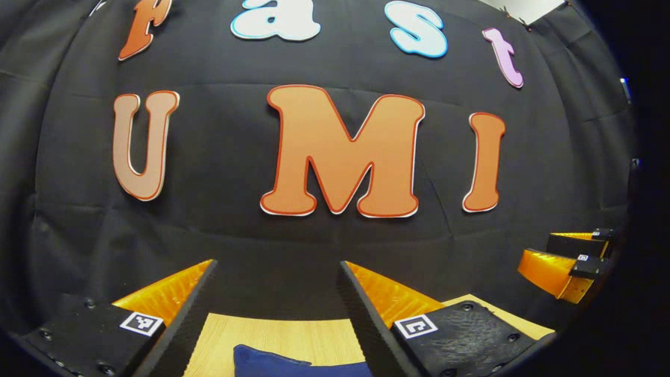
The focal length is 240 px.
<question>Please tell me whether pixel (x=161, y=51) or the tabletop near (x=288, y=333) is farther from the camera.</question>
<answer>The tabletop near (x=288, y=333)</answer>
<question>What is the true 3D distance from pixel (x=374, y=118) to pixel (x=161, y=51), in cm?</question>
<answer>Approximately 59.7 cm</answer>
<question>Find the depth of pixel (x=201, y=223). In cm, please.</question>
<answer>Approximately 49.0 cm</answer>
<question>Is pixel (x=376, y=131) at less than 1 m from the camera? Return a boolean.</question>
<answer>True</answer>
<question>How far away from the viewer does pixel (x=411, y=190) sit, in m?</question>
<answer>Approximately 0.560 m</answer>
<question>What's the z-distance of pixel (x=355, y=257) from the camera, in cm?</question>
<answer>Approximately 54.8 cm</answer>
